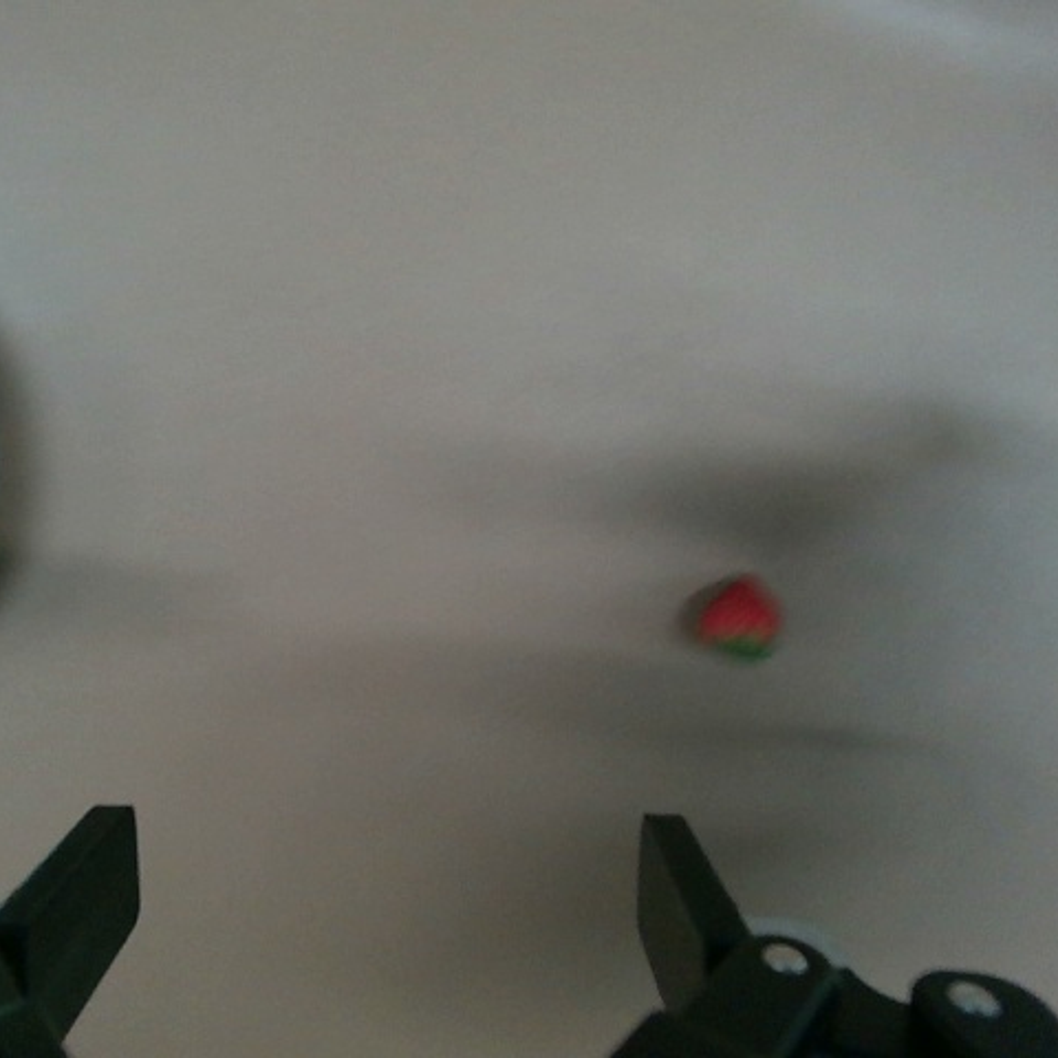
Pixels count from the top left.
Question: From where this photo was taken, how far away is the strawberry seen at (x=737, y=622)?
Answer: 14.1 in

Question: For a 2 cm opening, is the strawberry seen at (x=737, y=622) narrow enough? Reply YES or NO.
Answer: NO

